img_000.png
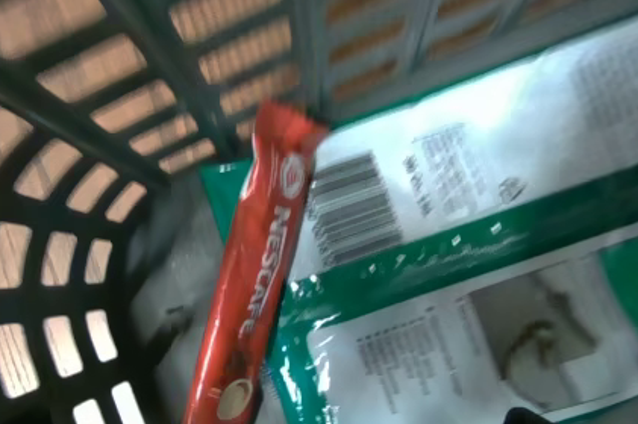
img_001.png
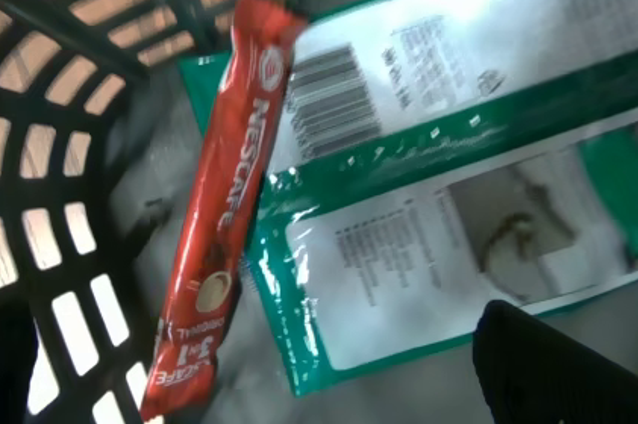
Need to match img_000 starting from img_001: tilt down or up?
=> Up.
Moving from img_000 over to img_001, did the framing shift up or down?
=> Down.
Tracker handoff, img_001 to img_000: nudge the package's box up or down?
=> Down.
